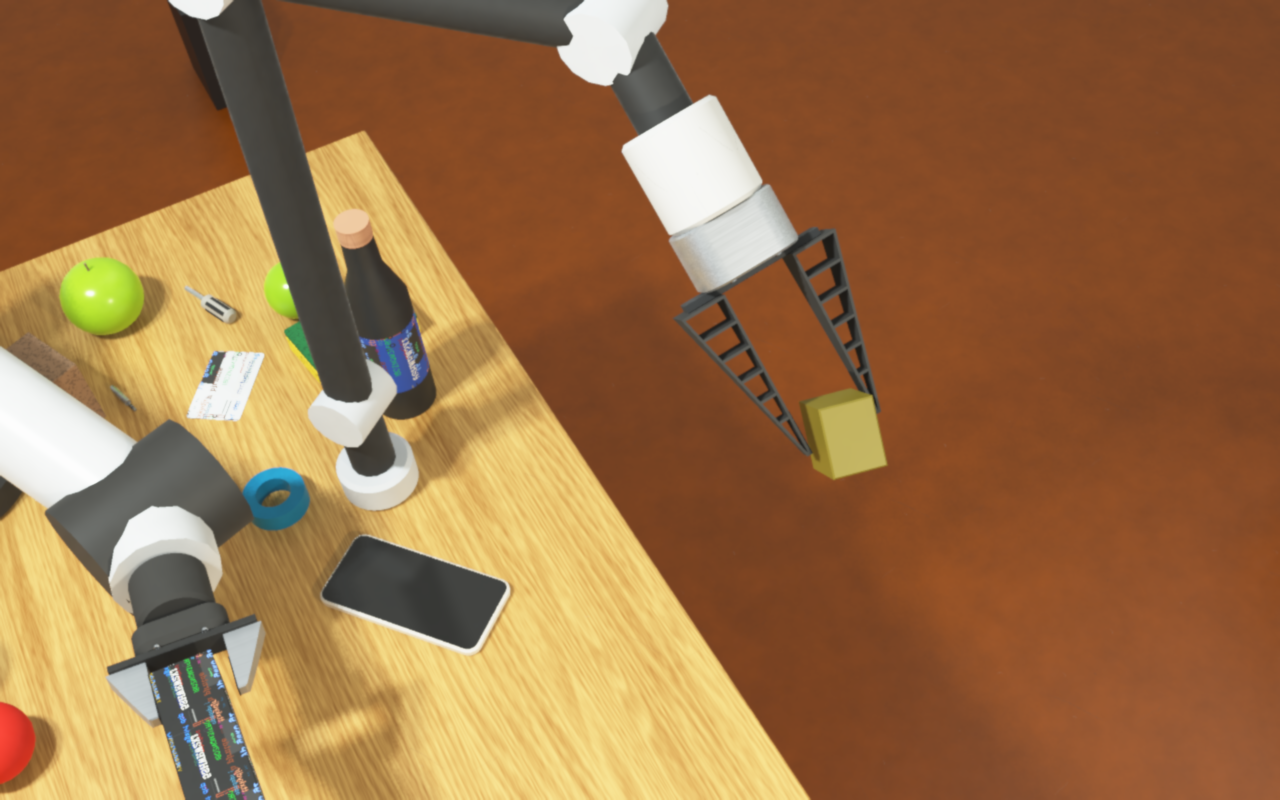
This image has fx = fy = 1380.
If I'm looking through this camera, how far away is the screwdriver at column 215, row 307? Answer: Looks like 1.41 metres.
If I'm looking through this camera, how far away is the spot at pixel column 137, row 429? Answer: Looks like 1.33 metres.
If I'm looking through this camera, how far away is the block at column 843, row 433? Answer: Looks like 0.91 metres.
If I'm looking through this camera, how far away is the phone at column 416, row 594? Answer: Looks like 1.18 metres.
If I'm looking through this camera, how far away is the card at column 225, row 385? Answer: Looks like 1.36 metres.
